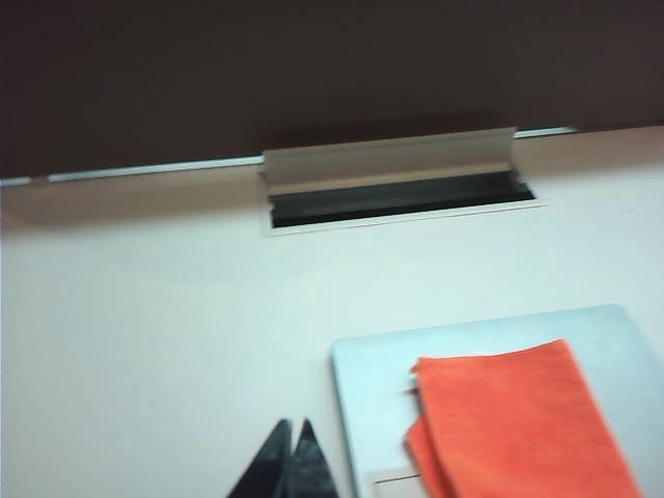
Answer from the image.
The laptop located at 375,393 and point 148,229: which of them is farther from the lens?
Depth comparison of the laptop located at 375,393 and point 148,229: the farther is point 148,229.
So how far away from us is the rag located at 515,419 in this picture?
From the lens, the rag located at 515,419 is about 16.5 inches away.
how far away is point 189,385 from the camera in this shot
In this image, the depth of point 189,385 is roughly 19.0 inches.
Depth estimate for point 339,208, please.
The image puts point 339,208 at a depth of 26.6 inches.
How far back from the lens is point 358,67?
Relative to the camera, point 358,67 sits at a depth of 24.4 inches.
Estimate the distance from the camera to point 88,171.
In this image, the depth of point 88,171 is roughly 28.1 inches.
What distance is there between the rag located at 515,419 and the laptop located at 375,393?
Straight-line distance, the rag located at 515,419 to the laptop located at 375,393: 5.0 inches.
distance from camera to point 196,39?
In this image, the depth of point 196,39 is roughly 22.1 inches.
